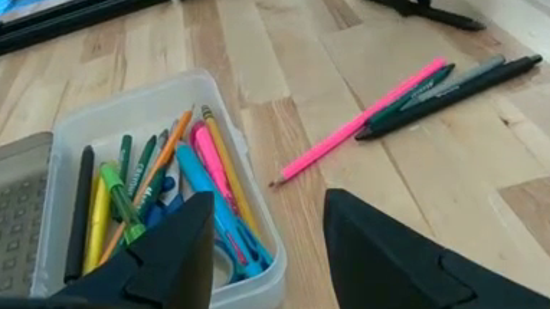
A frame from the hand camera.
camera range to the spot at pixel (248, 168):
27.0 cm
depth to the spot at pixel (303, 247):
27.2 cm
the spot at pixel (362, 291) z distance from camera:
8.6 cm
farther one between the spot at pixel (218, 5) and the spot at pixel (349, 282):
The spot at pixel (218, 5)
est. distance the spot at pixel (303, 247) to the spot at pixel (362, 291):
18.8 cm
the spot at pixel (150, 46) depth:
51.7 cm
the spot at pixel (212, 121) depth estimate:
35.7 cm
